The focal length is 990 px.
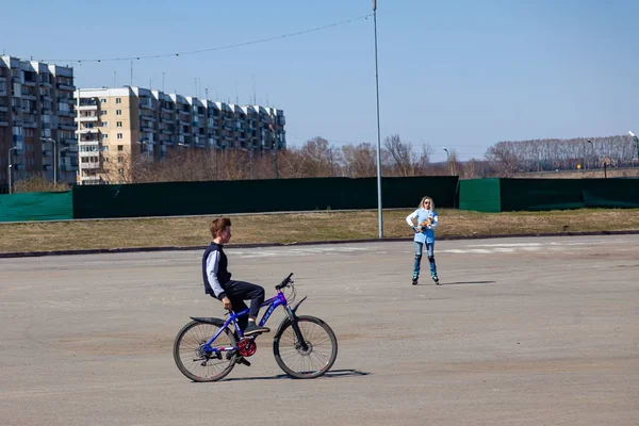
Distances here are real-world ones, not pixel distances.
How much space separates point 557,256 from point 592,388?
65.7ft

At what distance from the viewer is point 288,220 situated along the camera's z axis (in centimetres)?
4897

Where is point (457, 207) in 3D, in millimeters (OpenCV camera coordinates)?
(7563, -321, 54469)

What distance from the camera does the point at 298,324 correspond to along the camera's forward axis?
9.95m

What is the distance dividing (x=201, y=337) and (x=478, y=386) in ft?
9.19

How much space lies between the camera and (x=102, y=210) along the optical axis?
5016 cm

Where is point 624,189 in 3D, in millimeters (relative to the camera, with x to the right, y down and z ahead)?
(16137, -1267, 52531)

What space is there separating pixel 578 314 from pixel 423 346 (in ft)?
12.8

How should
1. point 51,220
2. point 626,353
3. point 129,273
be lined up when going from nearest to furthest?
point 626,353
point 129,273
point 51,220

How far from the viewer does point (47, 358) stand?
1189 cm

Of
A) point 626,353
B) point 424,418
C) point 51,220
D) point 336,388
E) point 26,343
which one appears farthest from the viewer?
point 51,220

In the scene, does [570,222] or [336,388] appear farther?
[570,222]

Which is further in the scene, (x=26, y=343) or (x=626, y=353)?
(x=26, y=343)

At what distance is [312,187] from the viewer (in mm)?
52469

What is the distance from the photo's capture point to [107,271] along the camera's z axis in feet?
89.0

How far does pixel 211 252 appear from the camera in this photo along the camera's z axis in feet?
32.7

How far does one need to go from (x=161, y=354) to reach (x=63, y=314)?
523cm

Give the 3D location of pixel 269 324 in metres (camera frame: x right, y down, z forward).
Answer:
(-0.74, 1.67, 14.90)

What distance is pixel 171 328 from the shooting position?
14477mm

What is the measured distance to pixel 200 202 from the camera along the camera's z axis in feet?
167

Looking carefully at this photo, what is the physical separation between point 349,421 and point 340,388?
156 centimetres

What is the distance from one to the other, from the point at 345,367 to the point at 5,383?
3.51 m

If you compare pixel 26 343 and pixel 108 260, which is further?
pixel 108 260
